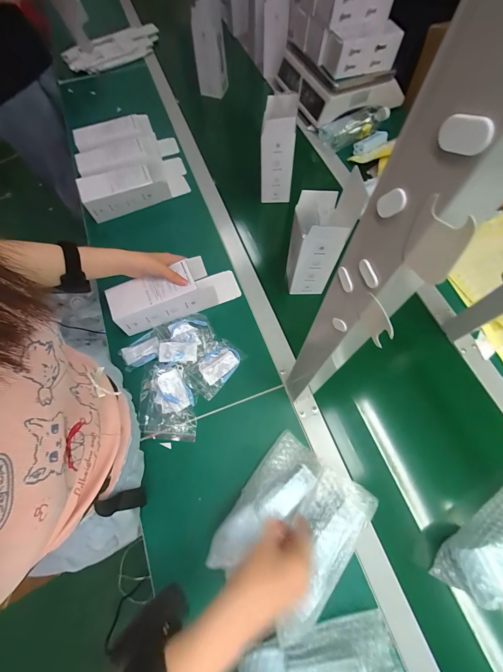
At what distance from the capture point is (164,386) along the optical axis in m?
0.49

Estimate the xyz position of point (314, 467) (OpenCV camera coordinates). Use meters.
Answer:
(0.103, 0.215, 0.455)

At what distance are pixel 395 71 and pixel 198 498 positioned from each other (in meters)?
1.12

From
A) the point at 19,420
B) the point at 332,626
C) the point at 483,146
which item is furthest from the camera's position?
the point at 332,626

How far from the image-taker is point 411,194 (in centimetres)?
11.8

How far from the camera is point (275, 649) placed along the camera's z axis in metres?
0.35

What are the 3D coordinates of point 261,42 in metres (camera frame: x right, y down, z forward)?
(0.030, -0.849, 0.805)

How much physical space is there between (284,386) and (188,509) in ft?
0.84

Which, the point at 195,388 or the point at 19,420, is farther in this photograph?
the point at 195,388

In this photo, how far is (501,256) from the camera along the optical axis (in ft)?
2.13

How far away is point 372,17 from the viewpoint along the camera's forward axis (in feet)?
2.27

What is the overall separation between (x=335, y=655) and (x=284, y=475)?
0.693ft

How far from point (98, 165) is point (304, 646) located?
96.1 centimetres

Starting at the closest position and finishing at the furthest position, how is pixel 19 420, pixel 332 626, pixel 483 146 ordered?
pixel 483 146, pixel 19 420, pixel 332 626

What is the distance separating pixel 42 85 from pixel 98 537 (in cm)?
122.7

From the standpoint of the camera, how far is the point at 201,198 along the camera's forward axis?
0.70m

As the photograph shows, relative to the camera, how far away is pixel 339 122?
0.75 m

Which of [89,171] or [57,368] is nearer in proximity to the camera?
[57,368]

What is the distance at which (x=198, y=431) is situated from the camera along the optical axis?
19.66 inches

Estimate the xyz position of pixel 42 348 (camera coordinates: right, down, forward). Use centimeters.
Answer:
(-16.0, 0.9, 21.3)

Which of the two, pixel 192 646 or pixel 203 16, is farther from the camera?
pixel 203 16

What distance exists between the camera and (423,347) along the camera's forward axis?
2.014ft

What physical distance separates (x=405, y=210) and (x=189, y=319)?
48.7 cm
